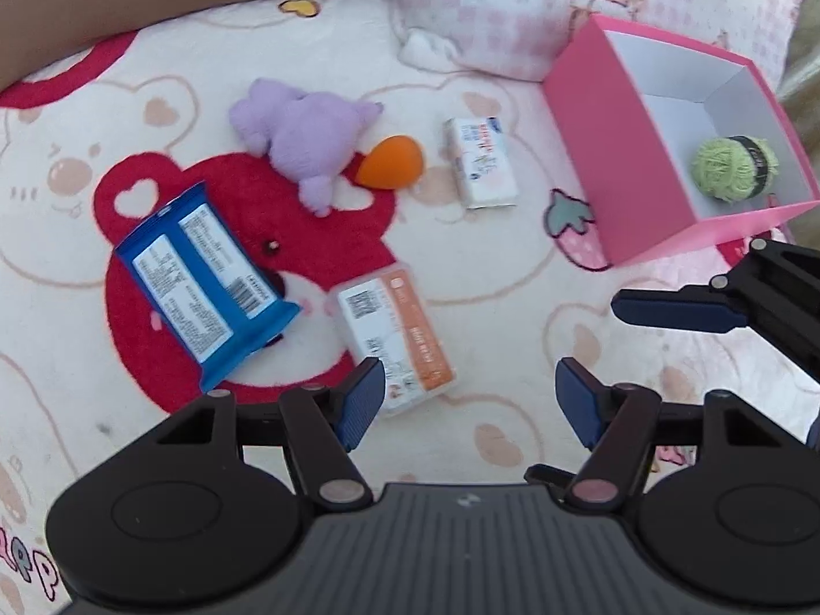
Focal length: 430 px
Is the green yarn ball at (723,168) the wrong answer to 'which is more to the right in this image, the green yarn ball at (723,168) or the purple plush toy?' no
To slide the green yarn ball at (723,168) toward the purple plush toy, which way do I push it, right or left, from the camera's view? left
